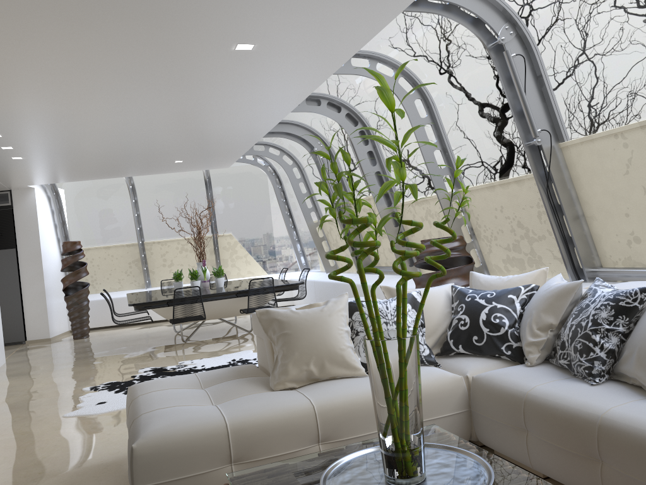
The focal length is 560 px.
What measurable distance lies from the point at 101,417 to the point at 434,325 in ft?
9.99

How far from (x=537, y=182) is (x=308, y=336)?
2590mm

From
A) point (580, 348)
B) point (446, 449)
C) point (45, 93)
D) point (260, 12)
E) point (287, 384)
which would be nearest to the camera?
point (446, 449)

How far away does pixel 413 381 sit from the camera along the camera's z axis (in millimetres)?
1951

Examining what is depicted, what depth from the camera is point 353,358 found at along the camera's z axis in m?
3.34

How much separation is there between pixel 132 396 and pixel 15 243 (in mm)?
8358

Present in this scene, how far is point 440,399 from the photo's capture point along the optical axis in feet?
10.3

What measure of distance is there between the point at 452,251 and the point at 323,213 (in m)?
5.34

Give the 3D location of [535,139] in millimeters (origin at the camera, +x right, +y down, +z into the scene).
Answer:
(1749, -842, 4595)

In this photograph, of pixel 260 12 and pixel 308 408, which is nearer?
pixel 308 408

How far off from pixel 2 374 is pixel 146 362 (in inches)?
78.3

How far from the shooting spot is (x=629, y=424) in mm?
2226

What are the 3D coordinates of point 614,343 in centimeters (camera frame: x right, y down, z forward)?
(141, 49, 271)

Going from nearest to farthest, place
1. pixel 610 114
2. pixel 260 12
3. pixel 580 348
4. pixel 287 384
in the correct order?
1. pixel 580 348
2. pixel 287 384
3. pixel 260 12
4. pixel 610 114

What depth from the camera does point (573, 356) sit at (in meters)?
2.87

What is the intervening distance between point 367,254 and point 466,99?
4117 mm

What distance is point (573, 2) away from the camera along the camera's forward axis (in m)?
4.09

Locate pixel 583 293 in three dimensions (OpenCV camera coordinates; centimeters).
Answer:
(156, 30, 335)

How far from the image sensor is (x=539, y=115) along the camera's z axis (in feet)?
15.3

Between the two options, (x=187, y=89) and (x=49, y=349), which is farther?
(x=49, y=349)

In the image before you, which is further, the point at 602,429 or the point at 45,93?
the point at 45,93

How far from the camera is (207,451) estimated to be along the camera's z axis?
2.69 metres

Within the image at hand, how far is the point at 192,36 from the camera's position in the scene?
13.4 feet
